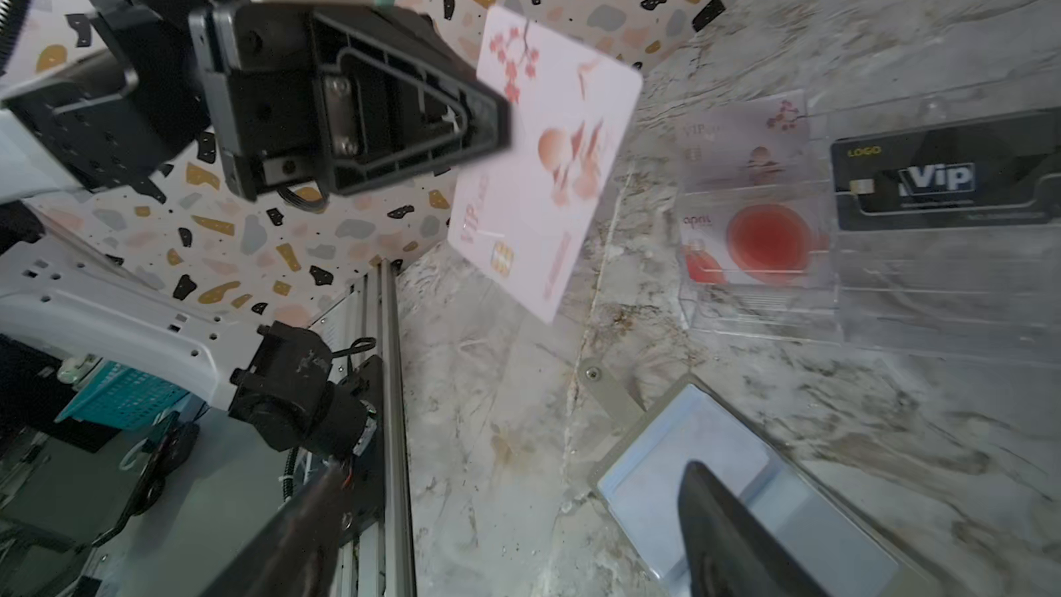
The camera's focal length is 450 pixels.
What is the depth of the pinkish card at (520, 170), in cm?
14.9
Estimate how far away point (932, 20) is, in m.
0.417
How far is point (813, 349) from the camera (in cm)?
29.3
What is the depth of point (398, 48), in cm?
14.8
